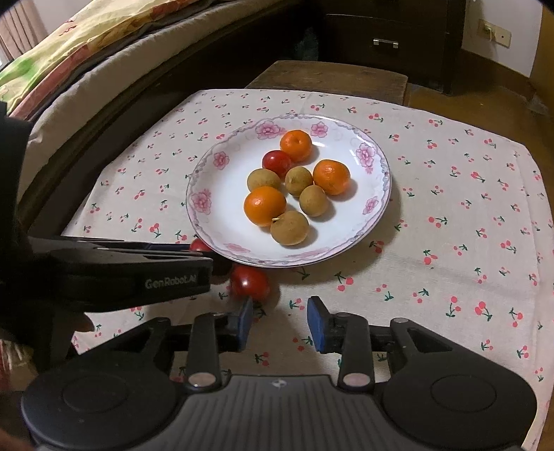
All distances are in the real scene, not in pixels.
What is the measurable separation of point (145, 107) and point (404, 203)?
417mm

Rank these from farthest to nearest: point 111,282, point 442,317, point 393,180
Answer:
point 393,180, point 442,317, point 111,282

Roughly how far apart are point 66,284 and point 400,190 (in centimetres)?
26.5

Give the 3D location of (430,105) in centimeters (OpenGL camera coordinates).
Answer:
(53.5, 43.1, -74.0)

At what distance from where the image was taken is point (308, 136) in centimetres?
26.0

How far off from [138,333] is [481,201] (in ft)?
0.978

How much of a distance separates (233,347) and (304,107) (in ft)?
1.096

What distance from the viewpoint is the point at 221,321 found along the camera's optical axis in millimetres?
96

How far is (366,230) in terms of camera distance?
18.1 centimetres

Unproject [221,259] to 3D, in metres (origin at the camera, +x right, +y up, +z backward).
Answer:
(-0.043, -0.026, -0.199)

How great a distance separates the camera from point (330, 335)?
0.307 feet

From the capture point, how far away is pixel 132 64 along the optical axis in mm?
324

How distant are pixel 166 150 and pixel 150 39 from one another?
8.84 inches

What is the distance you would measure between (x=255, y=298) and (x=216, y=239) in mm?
57

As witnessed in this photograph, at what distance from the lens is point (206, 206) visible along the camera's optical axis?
0.240 metres

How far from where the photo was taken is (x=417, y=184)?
23.7cm

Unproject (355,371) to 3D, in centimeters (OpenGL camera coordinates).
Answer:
(2.0, -3.7, -5.8)

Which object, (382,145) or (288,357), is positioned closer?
(288,357)

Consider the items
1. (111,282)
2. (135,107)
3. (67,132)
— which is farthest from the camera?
(135,107)

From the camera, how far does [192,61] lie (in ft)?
1.422

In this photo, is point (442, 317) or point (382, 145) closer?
point (442, 317)

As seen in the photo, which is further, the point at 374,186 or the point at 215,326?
the point at 374,186

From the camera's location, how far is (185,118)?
388mm
